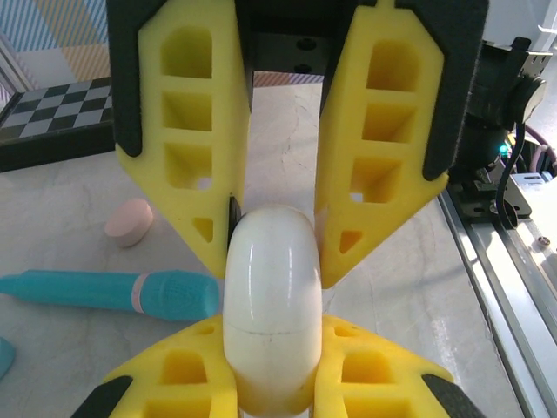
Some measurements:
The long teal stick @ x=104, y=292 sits 31.2 centimetres from the camera.
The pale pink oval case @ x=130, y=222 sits 38.1 centimetres from the camera.
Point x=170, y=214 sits 7.7 centimetres from the camera.
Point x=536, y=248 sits 32.9 centimetres from the camera.
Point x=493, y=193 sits 37.2 centimetres from the camera.
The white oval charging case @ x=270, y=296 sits 6.2 centimetres from the camera.
